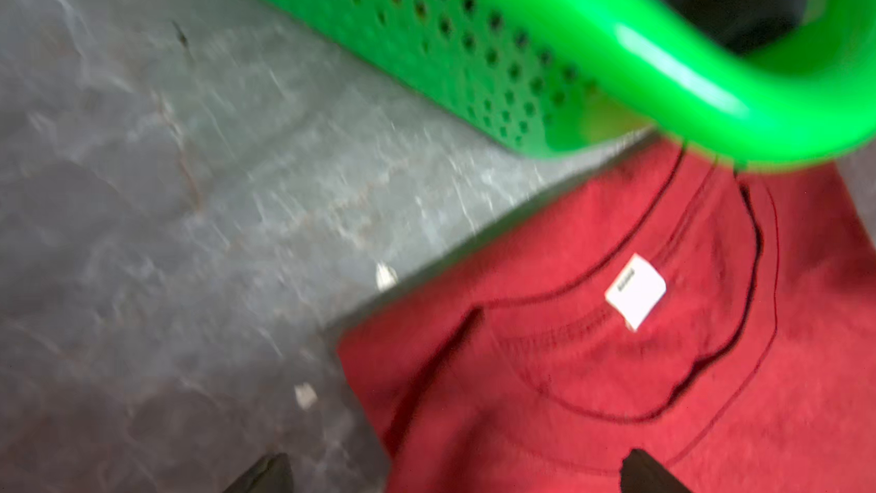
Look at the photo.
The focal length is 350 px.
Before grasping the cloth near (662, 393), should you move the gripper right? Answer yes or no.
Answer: yes
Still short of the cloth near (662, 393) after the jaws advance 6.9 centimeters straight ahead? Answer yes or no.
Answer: no
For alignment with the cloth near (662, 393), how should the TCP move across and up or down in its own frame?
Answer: right: 9.0 centimeters / down: 2.6 centimeters
